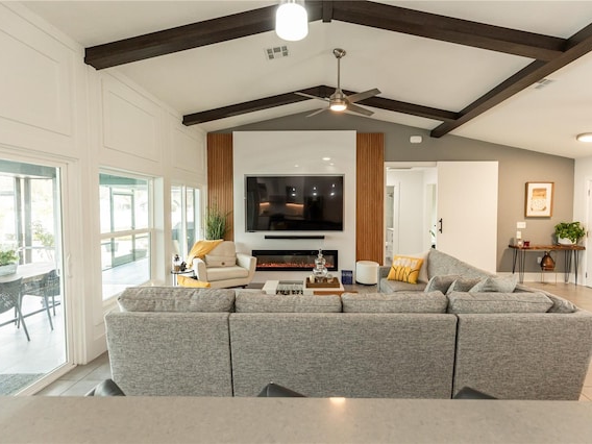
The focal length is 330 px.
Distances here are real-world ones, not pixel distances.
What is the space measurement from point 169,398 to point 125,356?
170 cm

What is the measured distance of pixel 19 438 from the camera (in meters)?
0.66

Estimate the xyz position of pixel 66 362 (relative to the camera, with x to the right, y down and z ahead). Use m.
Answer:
(-2.04, 1.25, 3.01)

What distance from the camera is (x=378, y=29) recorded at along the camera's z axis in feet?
10.8

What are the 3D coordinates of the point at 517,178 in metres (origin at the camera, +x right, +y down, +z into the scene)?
(4.22, -0.82, 6.03)

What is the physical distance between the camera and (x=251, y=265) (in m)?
5.32

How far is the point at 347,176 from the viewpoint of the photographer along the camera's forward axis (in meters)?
6.08

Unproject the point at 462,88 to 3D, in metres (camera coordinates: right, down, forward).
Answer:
(2.16, -1.73, 4.14)

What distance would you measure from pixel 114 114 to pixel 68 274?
5.57 ft

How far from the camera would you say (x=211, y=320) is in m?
2.12

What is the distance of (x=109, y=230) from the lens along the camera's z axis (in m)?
3.68

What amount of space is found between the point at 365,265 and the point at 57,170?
178 inches

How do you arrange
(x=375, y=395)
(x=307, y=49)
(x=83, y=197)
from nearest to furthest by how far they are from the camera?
(x=375, y=395) → (x=83, y=197) → (x=307, y=49)

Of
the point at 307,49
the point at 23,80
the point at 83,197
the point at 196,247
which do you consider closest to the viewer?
the point at 23,80

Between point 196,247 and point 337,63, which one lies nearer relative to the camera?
point 337,63

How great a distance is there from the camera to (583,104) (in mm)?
3692

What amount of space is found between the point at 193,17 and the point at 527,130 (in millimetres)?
5023

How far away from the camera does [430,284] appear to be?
2.76 meters

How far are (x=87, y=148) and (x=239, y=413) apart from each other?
3210mm

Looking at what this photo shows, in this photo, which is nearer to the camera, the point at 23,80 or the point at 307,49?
the point at 23,80

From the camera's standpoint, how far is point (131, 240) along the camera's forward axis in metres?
4.19

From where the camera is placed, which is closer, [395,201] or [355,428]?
[355,428]

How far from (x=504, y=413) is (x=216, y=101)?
5.13m
